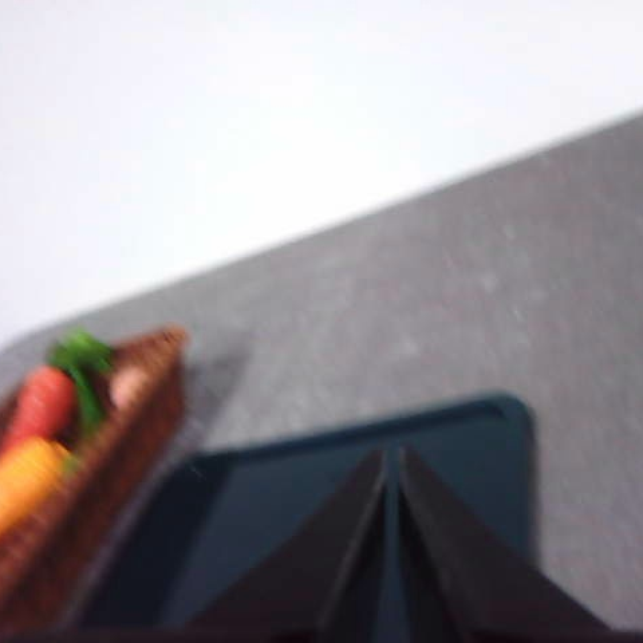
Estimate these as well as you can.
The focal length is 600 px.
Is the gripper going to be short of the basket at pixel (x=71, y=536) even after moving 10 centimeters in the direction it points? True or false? true
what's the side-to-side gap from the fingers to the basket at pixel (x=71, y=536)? left: 20.1 centimeters
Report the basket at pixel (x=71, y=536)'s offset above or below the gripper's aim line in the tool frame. down: 19.5 centimeters
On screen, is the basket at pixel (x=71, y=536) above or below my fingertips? below
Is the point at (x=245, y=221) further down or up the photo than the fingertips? up
